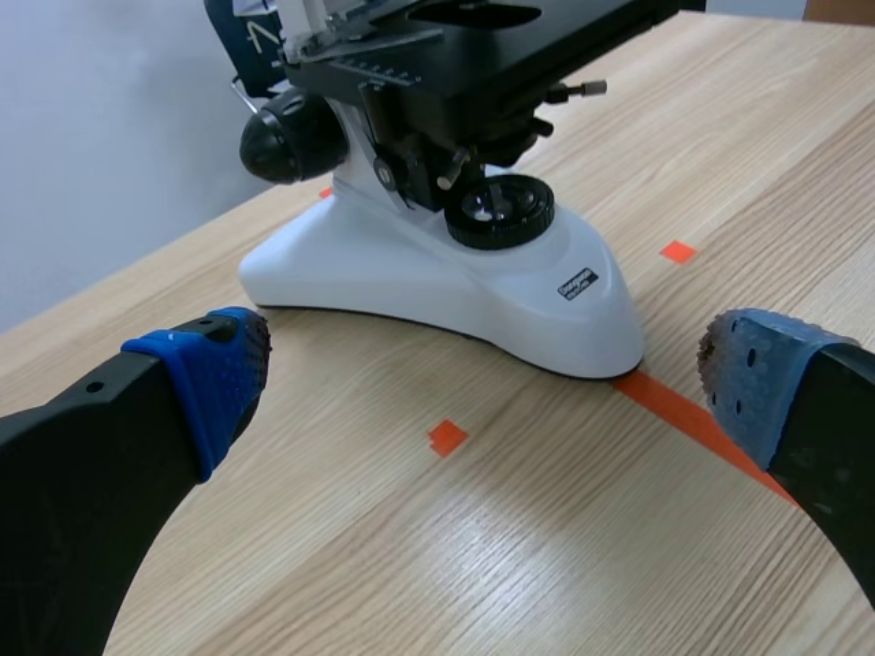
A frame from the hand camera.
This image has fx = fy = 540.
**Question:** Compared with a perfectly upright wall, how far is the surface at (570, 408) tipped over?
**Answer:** 90 degrees

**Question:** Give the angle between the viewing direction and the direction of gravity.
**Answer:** 47 degrees

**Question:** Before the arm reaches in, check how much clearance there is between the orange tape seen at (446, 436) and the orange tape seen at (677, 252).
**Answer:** 196 millimetres

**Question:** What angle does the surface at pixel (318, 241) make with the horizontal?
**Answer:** 17 degrees

